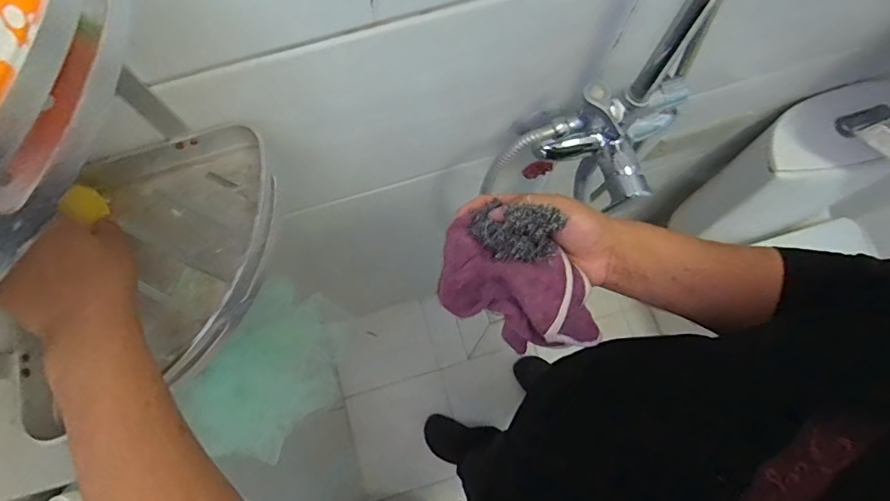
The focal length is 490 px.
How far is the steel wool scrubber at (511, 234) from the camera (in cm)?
38.4
